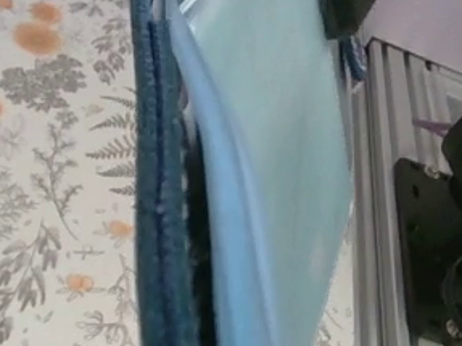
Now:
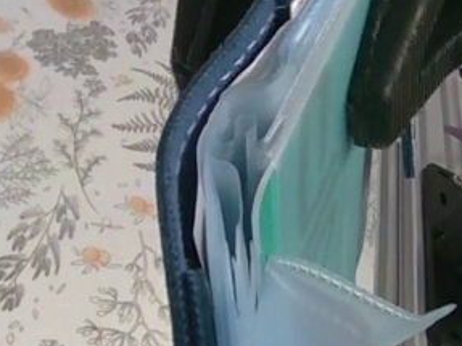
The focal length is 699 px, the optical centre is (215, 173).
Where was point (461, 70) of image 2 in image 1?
[425, 57]
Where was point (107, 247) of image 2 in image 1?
[89, 272]
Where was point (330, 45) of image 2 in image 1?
moved
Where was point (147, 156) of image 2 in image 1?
[122, 181]
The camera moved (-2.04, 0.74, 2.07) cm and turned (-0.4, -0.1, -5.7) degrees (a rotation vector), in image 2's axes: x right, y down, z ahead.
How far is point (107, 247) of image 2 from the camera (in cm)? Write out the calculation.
Match in image 1: (89, 272)
Lens distortion: small
Corrected for the turn = (89, 272) rotated by (0.4, 0.1, 5.7) degrees = (81, 254)
Disparity in x = 81 − 107 = -26 px
Pixels from centre = 81 − 215 = -134 px
Depth = (focal length × move right − pixels from centre × move ahead) ÷ disparity = (699 × (-2.04) − (-134) × 2.07) ÷ (-26) = (-1425.96 − (-277.38)) ÷ (-26) = -1148.58 ÷ (-26) = 44.2 cm
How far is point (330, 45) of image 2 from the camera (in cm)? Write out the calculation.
Match in image 1: it moved, so can't triangulate
Depth by eye ≈ 9.3 cm
